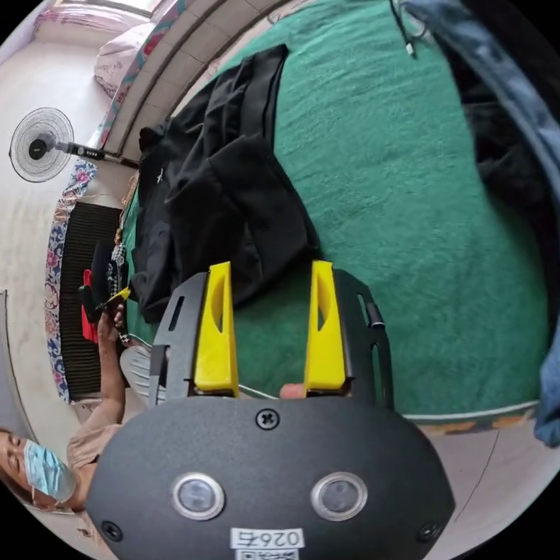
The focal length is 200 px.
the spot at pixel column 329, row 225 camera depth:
25.8 centimetres.
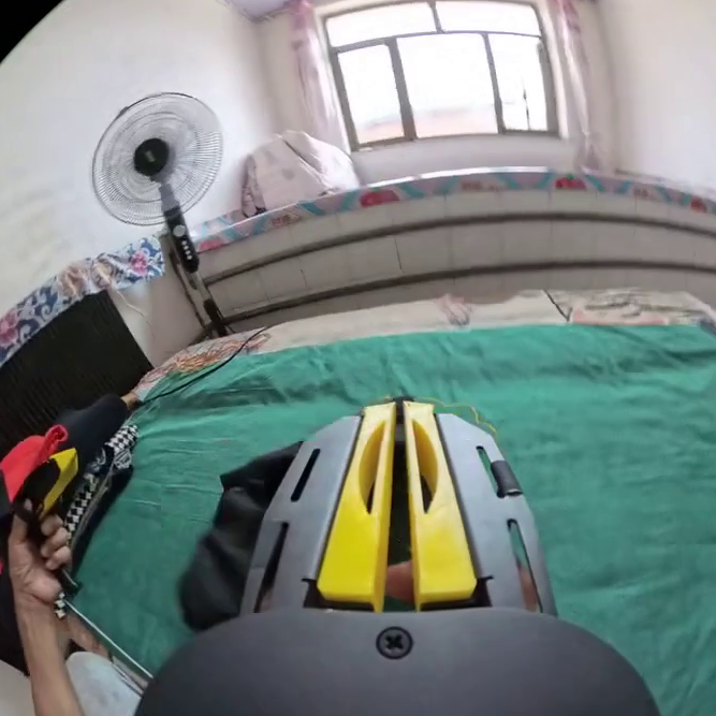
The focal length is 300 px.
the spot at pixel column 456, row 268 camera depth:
163.1 centimetres.
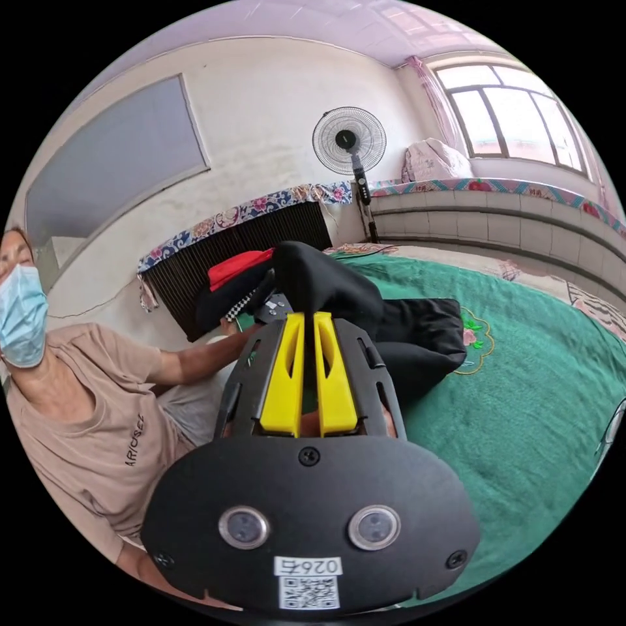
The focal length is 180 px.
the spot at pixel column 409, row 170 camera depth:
212.9 centimetres.
